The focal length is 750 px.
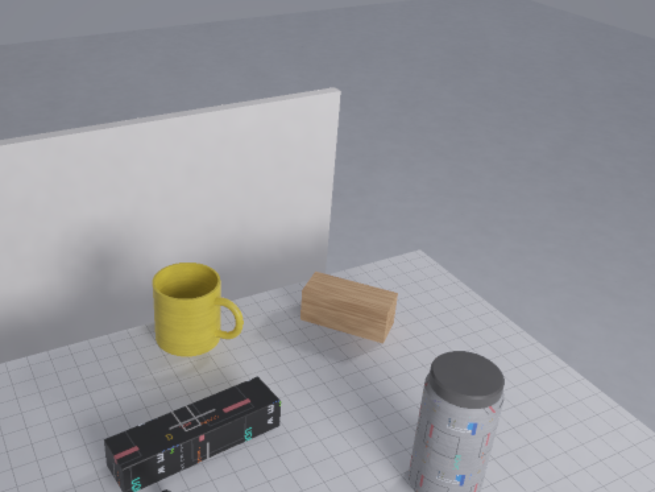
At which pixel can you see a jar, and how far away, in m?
[456, 429], 0.693 m

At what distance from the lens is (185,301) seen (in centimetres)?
87.0

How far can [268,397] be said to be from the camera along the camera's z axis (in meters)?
0.809

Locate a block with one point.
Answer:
[348, 306]

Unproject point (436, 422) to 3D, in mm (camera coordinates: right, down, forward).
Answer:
(99, 161, 701)

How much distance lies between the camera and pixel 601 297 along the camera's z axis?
2.660m

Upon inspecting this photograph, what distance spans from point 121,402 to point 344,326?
29.8 cm

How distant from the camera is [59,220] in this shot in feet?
3.678

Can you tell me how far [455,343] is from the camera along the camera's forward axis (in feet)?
3.210

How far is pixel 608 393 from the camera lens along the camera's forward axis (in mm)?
2237

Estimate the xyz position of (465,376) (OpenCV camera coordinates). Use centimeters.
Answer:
(12.4, 11.8, 69.9)

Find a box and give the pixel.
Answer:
(191, 434)

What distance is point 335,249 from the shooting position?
2.799 m

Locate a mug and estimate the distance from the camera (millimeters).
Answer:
(193, 315), 883 millimeters

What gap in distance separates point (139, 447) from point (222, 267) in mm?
622

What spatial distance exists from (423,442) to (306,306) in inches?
11.83

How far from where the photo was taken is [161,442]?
74.1 cm

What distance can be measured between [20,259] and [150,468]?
525 millimetres

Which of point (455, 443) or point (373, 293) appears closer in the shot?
point (455, 443)
